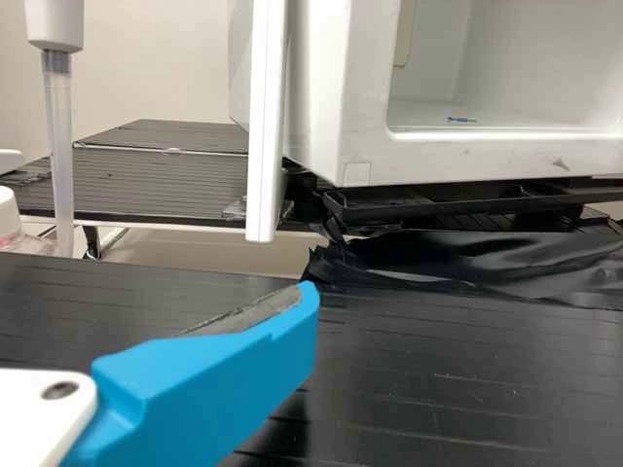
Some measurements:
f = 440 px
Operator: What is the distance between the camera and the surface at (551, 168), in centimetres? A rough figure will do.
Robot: 36
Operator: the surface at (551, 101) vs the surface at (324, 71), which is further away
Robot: surface at (551, 101)
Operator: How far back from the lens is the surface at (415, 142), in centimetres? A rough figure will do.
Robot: 30
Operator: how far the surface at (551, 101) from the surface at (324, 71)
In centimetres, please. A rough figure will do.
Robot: 31
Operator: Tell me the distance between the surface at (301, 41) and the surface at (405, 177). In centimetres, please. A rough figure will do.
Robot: 12
